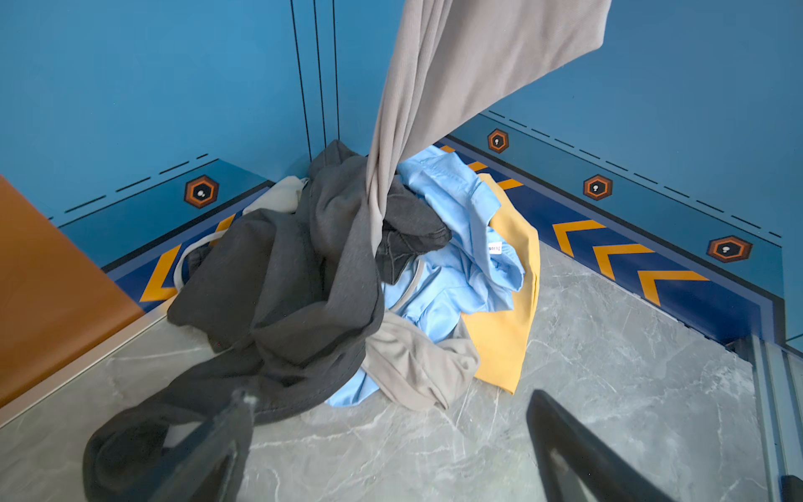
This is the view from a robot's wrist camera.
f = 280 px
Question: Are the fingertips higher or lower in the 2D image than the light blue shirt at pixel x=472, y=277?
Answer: Lower

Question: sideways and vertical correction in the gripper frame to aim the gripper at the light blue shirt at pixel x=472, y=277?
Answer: Right: 5 inches, down: 5 inches

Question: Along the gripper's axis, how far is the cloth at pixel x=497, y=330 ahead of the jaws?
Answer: Approximately 10 inches

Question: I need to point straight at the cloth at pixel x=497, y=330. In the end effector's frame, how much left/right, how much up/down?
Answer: Right: 6 inches, down: 7 inches

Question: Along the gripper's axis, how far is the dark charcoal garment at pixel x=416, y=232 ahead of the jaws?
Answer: Approximately 11 inches

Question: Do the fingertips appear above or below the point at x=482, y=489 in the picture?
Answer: Above

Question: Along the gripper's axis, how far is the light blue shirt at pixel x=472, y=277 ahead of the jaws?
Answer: Approximately 11 inches

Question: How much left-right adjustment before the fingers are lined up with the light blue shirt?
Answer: Right: 5 inches

